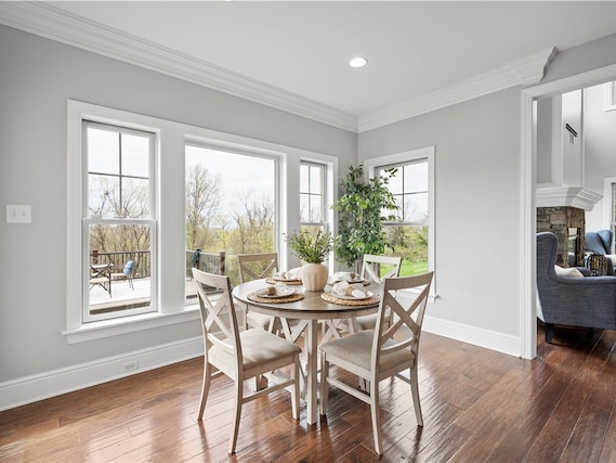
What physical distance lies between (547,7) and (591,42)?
31.2 inches

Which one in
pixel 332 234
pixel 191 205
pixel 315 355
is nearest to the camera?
pixel 315 355

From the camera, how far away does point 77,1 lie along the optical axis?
7.07ft

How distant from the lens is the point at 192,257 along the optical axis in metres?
3.16

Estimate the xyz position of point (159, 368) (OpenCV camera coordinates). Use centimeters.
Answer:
(-129, 118, 278)

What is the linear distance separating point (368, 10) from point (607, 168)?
683cm

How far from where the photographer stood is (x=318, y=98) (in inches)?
149

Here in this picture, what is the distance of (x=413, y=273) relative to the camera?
13.4 feet

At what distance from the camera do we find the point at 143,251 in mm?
2837

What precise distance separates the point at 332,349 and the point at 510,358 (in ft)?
6.73

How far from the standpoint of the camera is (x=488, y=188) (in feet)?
10.7

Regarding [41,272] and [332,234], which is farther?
[332,234]

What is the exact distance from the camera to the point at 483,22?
2.39 metres

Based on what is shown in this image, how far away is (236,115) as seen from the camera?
3337mm

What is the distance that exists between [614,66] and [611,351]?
257cm

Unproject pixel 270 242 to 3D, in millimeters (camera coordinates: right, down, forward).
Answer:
(-451, 130, 3808)

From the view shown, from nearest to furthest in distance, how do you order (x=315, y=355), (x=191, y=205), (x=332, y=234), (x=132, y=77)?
(x=315, y=355)
(x=132, y=77)
(x=191, y=205)
(x=332, y=234)

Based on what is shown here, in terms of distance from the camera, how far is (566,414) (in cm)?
208

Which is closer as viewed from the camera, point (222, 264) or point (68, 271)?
point (68, 271)

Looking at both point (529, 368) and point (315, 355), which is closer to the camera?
point (315, 355)

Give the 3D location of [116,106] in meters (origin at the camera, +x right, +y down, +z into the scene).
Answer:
(-1.55, -1.00, 2.59)

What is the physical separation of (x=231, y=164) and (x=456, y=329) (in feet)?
9.98

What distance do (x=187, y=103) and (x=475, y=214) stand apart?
308 centimetres
